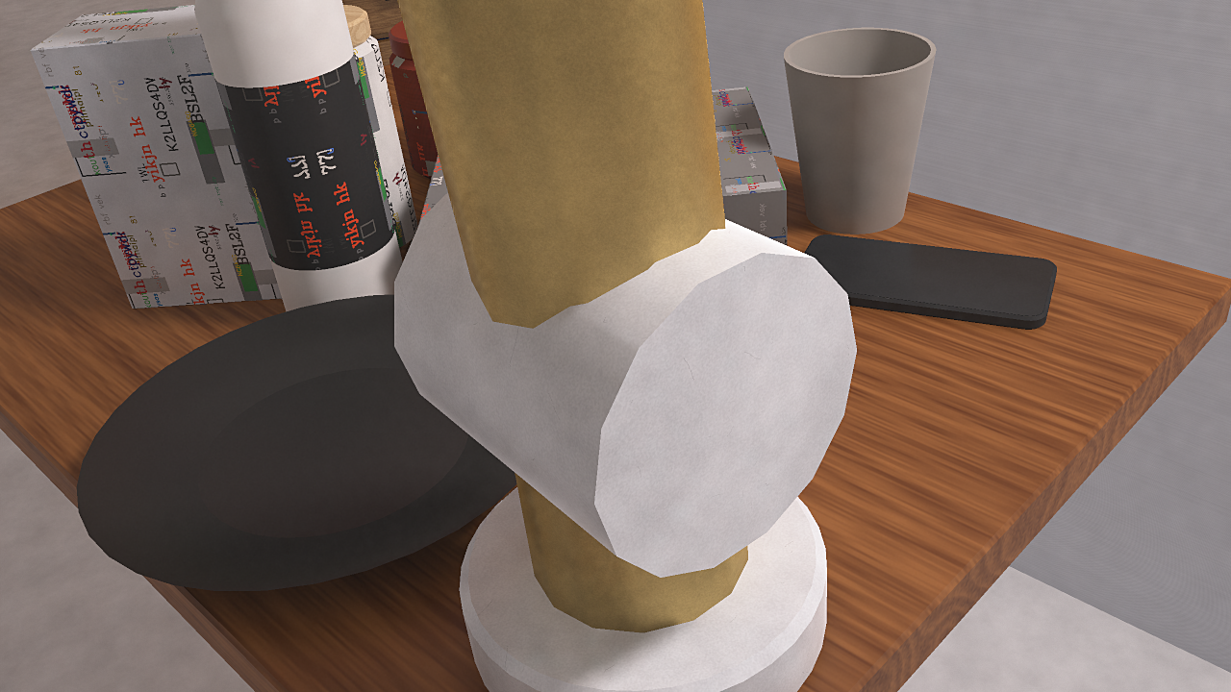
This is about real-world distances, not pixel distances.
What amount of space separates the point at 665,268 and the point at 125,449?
1.170 ft

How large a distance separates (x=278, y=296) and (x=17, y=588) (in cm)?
96.5

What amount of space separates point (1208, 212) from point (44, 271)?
0.912 m

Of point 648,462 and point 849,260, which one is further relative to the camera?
point 849,260

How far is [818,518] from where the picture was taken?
478mm

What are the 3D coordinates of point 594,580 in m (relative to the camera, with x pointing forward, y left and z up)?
(0.377, 0.007, -0.081)

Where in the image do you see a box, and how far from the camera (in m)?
(157, 157), 0.641 m

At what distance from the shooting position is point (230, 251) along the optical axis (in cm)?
67.4

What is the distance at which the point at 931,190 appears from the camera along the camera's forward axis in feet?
3.648

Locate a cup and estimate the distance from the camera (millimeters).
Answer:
(858, 123), 640 millimeters

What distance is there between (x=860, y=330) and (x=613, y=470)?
326mm

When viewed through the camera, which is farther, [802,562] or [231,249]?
[231,249]

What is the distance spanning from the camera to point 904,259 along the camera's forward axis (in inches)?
25.28

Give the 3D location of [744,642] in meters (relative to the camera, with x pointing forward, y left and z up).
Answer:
(0.379, -0.045, -0.103)

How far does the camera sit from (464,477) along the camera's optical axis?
51.2cm

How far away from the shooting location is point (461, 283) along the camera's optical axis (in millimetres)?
350

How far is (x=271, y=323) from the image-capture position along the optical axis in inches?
24.66

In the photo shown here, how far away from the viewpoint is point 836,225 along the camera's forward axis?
691 millimetres

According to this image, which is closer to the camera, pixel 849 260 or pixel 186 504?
pixel 186 504
